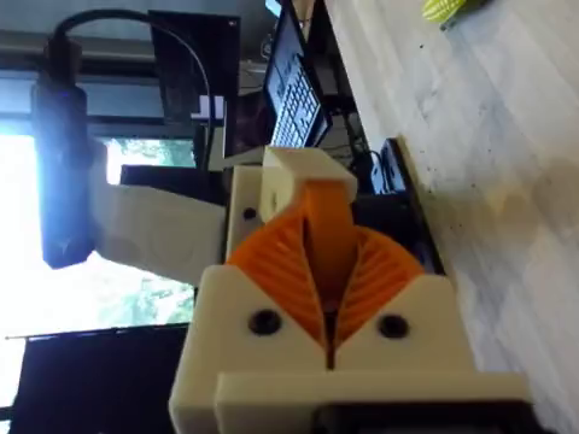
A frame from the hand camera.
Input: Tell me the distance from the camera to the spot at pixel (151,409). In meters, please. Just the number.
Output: 1.963
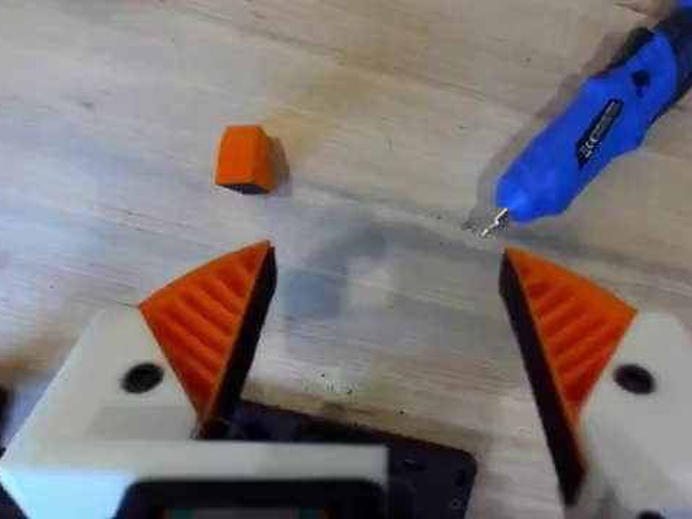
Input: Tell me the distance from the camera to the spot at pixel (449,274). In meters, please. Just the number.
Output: 0.368
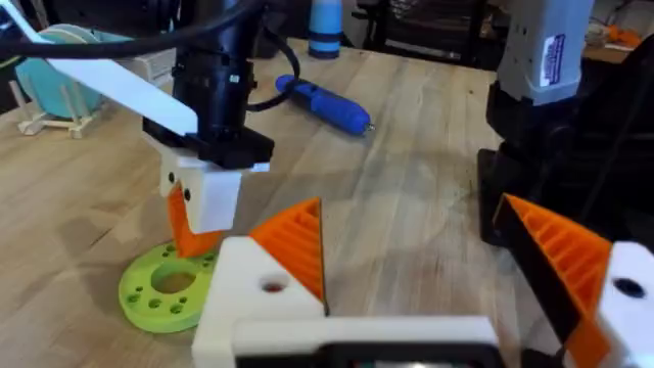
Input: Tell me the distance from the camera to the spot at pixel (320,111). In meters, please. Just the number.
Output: 0.594
